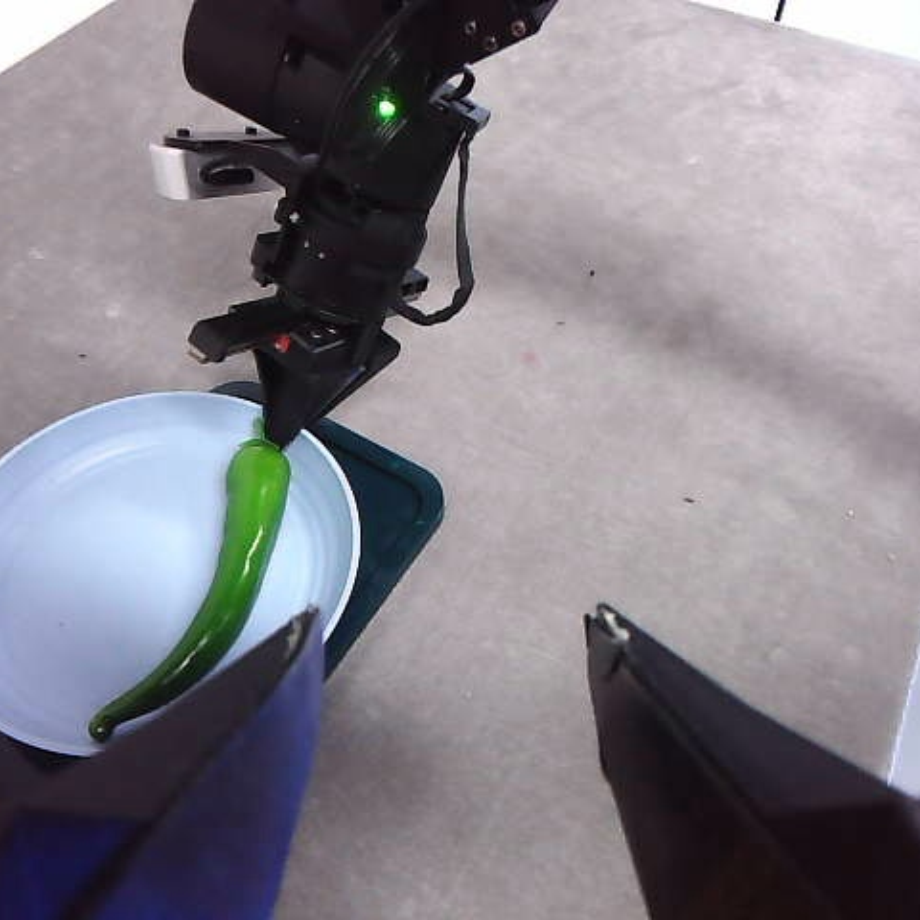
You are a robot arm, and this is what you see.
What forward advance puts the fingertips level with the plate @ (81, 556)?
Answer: 26.9 cm.
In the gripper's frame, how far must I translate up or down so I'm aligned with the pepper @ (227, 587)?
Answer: 12.7 cm down.
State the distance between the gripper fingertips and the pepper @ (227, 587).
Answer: 29.7 cm.
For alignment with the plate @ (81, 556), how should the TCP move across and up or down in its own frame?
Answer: 18.4 cm left / 12.2 cm down.
